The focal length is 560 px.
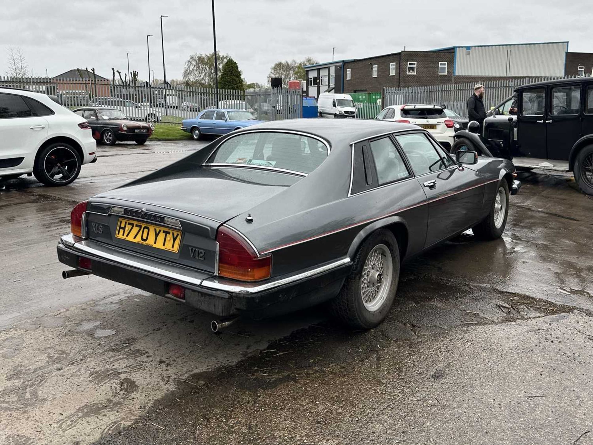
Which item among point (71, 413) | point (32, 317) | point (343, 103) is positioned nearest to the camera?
point (71, 413)

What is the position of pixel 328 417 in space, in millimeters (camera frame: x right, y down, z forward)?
(162, 997, 2855)

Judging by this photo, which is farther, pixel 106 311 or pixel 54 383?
pixel 106 311

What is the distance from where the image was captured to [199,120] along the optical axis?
24312 mm

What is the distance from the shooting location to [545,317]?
414cm

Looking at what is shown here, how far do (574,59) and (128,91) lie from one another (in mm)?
46729

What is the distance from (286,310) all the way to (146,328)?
1.21 m

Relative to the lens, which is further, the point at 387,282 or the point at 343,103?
the point at 343,103

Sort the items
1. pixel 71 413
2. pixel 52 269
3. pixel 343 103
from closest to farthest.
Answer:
1. pixel 71 413
2. pixel 52 269
3. pixel 343 103

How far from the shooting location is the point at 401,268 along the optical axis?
17.4 ft

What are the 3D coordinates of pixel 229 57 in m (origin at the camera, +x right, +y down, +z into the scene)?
(-8.08, -19.70, 66.69)

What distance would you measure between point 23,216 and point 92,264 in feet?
15.2

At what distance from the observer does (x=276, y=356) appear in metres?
3.52

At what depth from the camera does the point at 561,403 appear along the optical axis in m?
2.98

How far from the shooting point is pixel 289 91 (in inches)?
1216

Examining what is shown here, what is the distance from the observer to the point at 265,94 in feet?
104

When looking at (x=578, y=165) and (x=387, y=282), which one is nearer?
(x=387, y=282)

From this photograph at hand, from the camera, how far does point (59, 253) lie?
3.92 metres

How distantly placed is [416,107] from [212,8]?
23.6m

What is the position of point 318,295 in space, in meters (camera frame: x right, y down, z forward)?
(0.13, 0.45, 3.41)

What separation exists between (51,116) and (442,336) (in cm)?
854

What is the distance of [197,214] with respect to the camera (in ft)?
10.8

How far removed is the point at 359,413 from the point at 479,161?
12.8 ft
